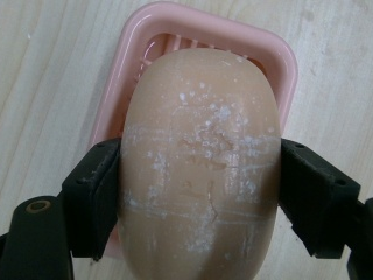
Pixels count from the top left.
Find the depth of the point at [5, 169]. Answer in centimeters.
It's roughly 14.2 cm from the lens.

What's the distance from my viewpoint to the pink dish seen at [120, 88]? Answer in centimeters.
I'd estimate 12.3 cm.

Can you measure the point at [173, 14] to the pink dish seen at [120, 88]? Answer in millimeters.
~43 mm

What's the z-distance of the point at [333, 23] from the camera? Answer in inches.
Looks like 6.0 in.

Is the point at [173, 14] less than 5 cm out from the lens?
No.

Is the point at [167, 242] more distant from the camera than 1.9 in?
Yes.

